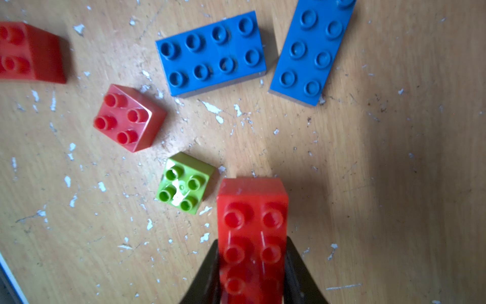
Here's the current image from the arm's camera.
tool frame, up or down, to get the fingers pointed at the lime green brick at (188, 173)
In the end effector's frame, pointing straight at the lime green brick at (188, 173) requires the gripper to move up.

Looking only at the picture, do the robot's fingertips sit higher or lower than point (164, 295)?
The robot's fingertips are higher in the picture.

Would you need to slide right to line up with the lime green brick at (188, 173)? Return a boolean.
false

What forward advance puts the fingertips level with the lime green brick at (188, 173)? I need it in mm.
The lime green brick at (188, 173) is 38 mm ahead.

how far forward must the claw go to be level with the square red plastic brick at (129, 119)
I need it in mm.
Around 43 mm forward.

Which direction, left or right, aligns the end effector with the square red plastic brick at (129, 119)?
It's left for the square red plastic brick at (129, 119).

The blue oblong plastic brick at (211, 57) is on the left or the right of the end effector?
Left, judging by the image.

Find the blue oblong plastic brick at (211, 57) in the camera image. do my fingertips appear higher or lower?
The fingertips are lower in the camera image.

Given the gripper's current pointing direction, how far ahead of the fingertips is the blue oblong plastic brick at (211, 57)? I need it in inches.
2 in in the pointing direction.

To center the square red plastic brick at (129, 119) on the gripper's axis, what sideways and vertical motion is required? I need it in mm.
Aligning the claw with the square red plastic brick at (129, 119) in the gripper's own frame takes 76 mm left and 56 mm up.

